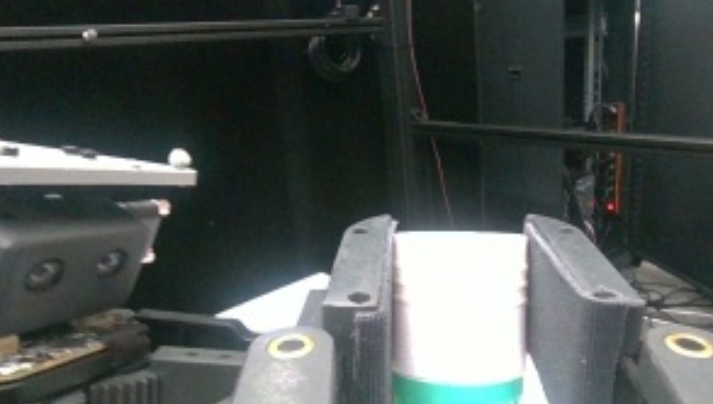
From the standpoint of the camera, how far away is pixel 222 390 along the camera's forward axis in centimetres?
15.9

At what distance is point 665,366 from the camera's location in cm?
6.1

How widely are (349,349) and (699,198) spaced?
6.625ft

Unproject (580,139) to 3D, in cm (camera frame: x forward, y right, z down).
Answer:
(117.2, 51.1, -14.2)

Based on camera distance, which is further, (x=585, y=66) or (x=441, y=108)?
(x=585, y=66)

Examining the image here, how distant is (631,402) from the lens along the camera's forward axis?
66 mm

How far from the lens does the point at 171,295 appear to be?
1.285 meters

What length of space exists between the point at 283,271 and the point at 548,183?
882 mm

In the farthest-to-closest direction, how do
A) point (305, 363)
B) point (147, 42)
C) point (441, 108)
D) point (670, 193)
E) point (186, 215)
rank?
1. point (670, 193)
2. point (441, 108)
3. point (186, 215)
4. point (147, 42)
5. point (305, 363)

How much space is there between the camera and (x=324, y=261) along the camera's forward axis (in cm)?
156.9

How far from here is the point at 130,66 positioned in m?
1.157

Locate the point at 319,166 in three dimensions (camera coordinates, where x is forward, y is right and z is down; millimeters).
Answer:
(1518, -99, -98)

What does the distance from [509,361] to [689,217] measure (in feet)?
6.674

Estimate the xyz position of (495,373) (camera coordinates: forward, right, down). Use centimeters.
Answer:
(8.6, 2.3, 2.9)

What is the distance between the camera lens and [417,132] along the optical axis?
1577 mm

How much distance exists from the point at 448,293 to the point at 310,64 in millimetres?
1423

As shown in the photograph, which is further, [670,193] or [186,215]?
[670,193]

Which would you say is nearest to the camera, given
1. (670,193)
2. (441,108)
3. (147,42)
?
(147,42)

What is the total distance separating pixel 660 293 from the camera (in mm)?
1948

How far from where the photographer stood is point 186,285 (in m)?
1.306

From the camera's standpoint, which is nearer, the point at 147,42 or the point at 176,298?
the point at 147,42

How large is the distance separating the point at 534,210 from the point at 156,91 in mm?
1186

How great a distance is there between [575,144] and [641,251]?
1.155 m
